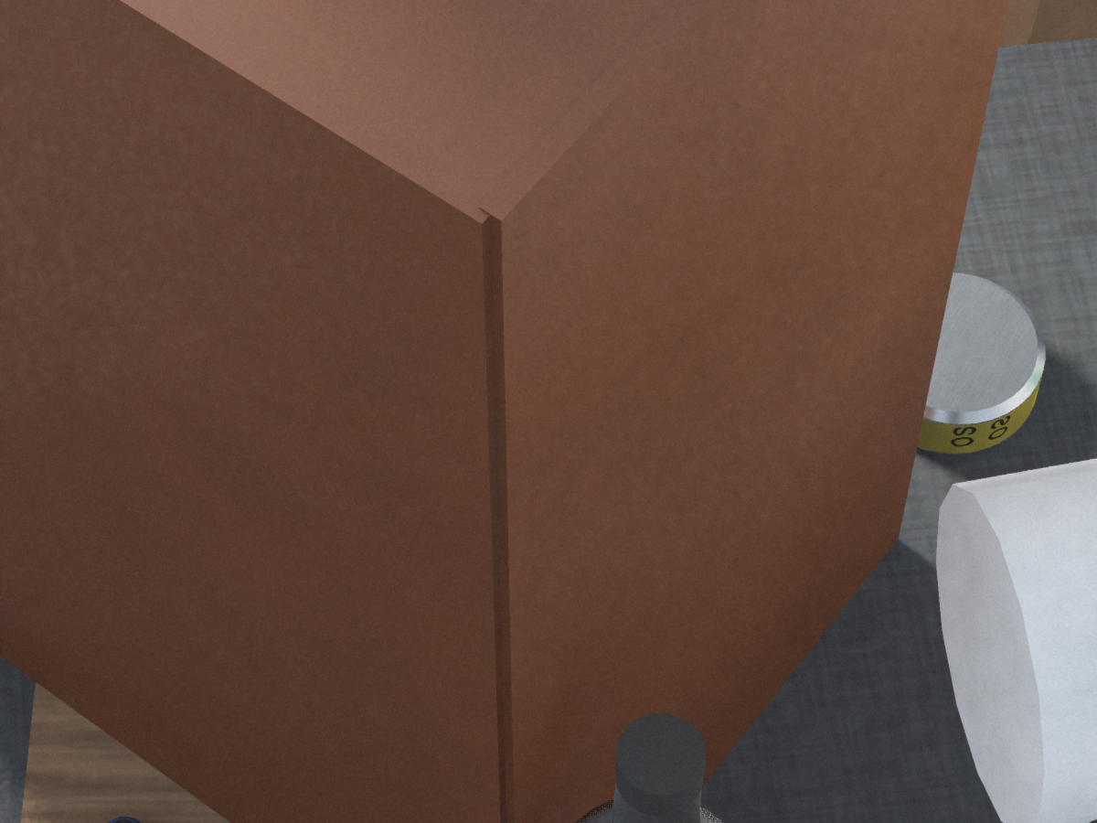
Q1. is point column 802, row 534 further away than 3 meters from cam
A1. nope

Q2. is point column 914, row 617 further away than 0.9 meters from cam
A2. yep

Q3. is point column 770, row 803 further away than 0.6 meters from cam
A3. yep

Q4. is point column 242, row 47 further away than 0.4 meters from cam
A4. yep

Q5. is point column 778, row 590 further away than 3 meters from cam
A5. nope

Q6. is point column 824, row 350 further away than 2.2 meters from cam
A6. nope

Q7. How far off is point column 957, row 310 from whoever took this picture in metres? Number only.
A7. 1.41

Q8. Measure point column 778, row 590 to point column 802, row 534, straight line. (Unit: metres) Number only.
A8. 0.03

